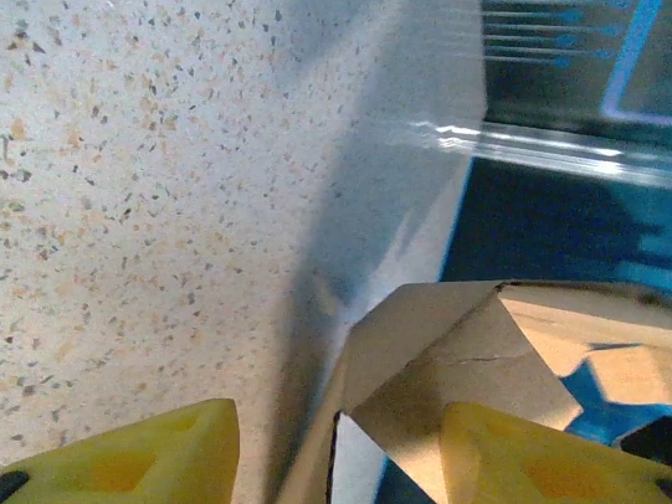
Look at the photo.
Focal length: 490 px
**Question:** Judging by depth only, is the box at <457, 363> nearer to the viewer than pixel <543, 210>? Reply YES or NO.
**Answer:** YES

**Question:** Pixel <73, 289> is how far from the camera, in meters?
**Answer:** approximately 0.122 m

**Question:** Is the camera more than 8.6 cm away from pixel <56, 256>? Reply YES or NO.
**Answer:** YES

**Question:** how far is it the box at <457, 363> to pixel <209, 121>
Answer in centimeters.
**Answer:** approximately 10.5 cm

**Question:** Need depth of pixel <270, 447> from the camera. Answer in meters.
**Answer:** approximately 0.262 m

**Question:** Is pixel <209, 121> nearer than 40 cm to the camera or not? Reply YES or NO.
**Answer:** YES

